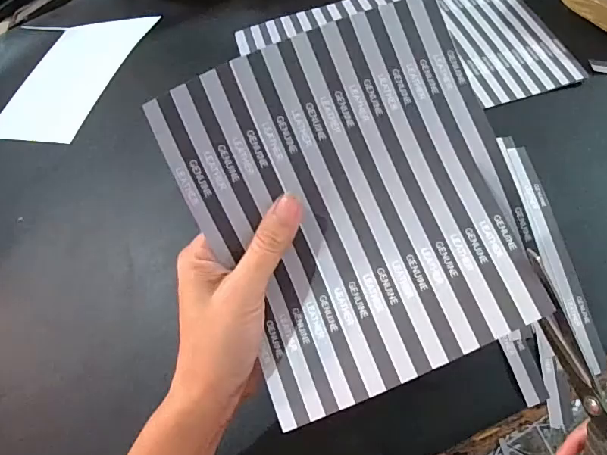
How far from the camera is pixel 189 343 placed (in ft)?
0.815

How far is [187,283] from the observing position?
0.260m

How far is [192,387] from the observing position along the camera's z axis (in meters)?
0.240

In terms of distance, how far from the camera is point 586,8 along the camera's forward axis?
1.387ft

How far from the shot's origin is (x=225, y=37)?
48.8cm
